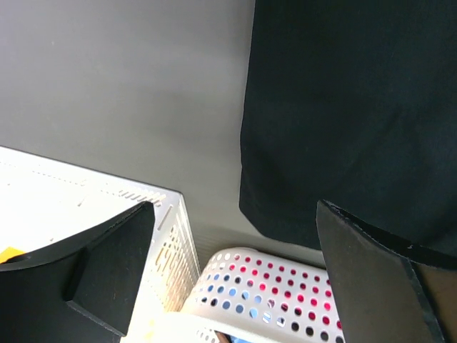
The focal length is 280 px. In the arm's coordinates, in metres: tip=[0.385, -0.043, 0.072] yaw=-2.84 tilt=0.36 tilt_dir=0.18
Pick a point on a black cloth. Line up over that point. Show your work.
Black cloth: pixel (350, 121)
Going straight down, the gripper lands at: (259, 152)
Error right in the image ≈ 0.047 m
Error up in the image ≈ 0.033 m
Image right, in the arm's axes = (cos(yaw), sin(yaw)) = (cos(-2.84), sin(-2.84)) = (-0.955, -0.297)
Image up, in the arm's axes = (-sin(yaw), cos(yaw)) = (0.297, -0.955)
Move = error right · image right + error up · image up = 0.047 · (-0.955, -0.297) + 0.033 · (0.297, -0.955) = (-0.035, -0.045) m
Goal = tip + move = (0.385, -0.043) + (-0.035, -0.045) = (0.350, -0.088) m
Distance to move = √((-0.035)² + (-0.045)²) = 0.057 m
Lined up before the move (within 0.02 m)? 0.057 ≥ 0.02, so no
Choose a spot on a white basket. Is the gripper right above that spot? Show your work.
White basket: pixel (255, 296)
Going straight down, the gripper lands at: (259, 152)
Error right in the image ≈ 0.017 m
Error up in the image ≈ -0.129 m
Image right, in the arm's axes = (cos(yaw), sin(yaw)) = (cos(-2.84), sin(-2.84)) = (-0.955, -0.297)
Image up, in the arm's axes = (-sin(yaw), cos(yaw)) = (0.297, -0.955)
Move = error right · image right + error up · image up = 0.017 · (-0.955, -0.297) + (-0.129) · (0.297, -0.955) = (-0.055, 0.118) m
Goal = tip + move = (0.385, -0.043) + (-0.055, 0.118) = (0.330, 0.075) m
Distance to move = √((-0.055)² + 0.118²) = 0.130 m
Lined up (within 0.02 m)? 0.130 ≥ 0.02, so no
